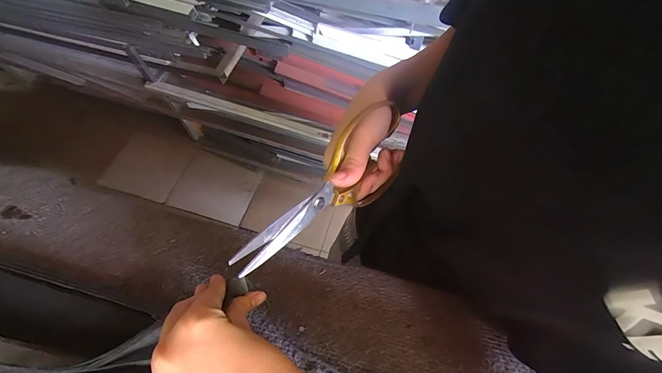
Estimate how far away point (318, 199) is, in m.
0.254
